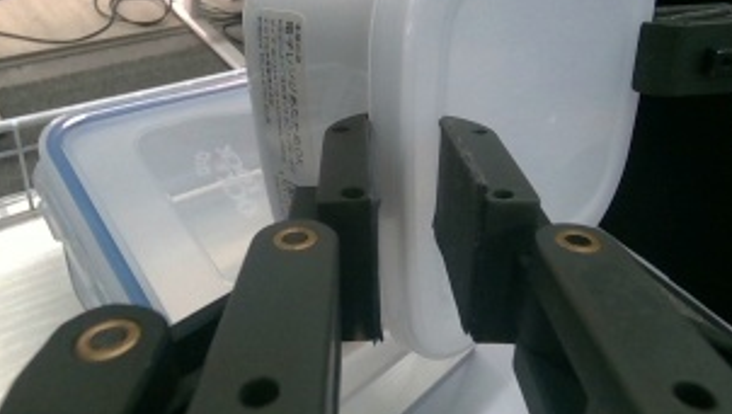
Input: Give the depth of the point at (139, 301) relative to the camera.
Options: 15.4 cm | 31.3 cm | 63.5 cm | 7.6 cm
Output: 15.4 cm
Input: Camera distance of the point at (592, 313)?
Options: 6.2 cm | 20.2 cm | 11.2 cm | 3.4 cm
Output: 6.2 cm
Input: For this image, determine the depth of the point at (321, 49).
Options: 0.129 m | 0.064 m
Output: 0.129 m
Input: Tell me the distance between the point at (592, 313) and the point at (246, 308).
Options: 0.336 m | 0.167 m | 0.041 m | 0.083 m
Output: 0.041 m
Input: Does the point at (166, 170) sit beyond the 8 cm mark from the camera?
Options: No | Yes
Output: Yes
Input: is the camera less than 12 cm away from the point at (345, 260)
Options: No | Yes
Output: Yes
